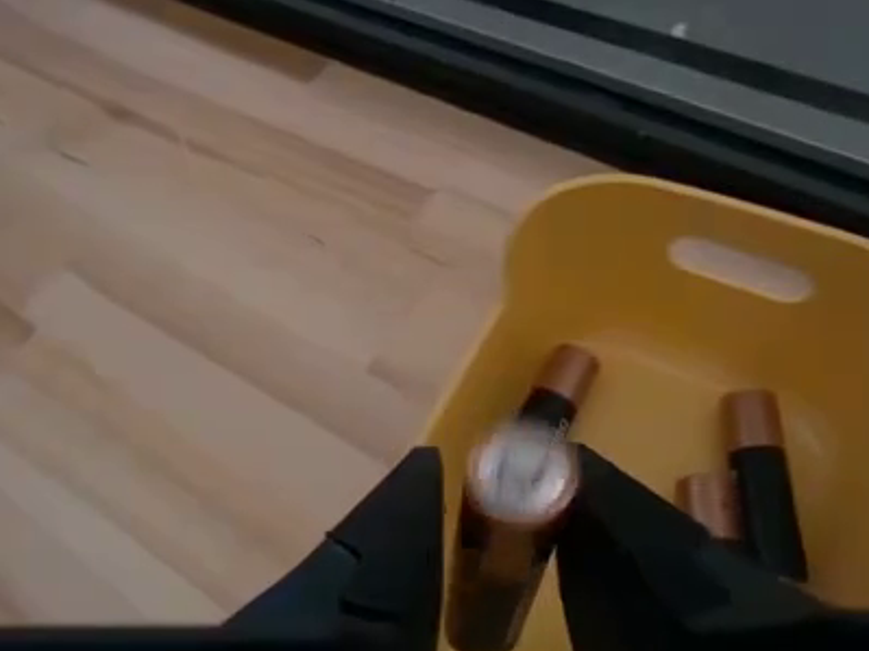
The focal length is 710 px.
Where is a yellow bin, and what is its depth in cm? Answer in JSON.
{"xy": [721, 297], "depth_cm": 18.1}
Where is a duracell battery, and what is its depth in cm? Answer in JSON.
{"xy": [774, 547], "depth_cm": 16.6}
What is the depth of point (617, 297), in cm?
19.2
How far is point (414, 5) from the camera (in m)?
0.274
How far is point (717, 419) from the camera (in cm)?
19.4
